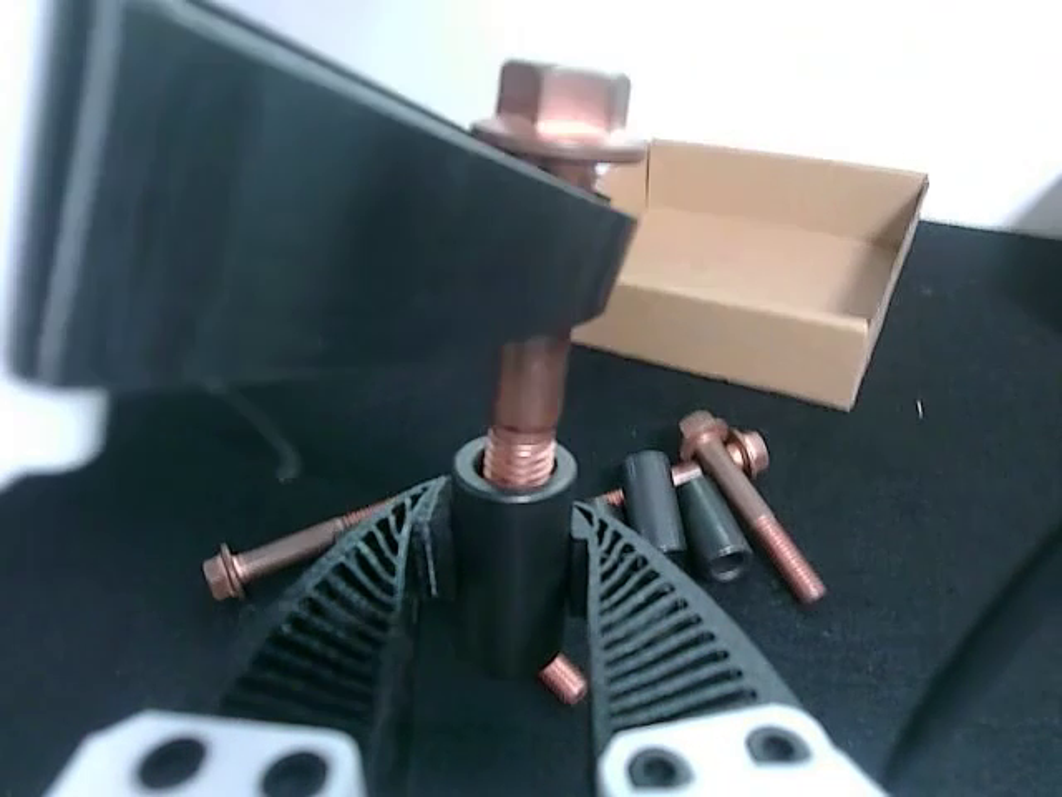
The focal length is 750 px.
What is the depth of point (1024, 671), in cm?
21.5
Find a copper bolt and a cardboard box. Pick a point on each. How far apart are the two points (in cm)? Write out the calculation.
Copper bolt: pixel (702, 430), depth ≈ 26.8 cm
Cardboard box: pixel (765, 258), depth ≈ 39.2 cm
Offset in the image plane ≈ 10.3 cm
Depth offset = 39.2 − 26.8 = 12.4 cm
Straight-line distance = √(offset in the image plane² + depth offset²) = √(10.3² + 12.4²) = 16.1 cm
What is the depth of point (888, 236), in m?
0.392
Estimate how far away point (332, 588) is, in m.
0.100
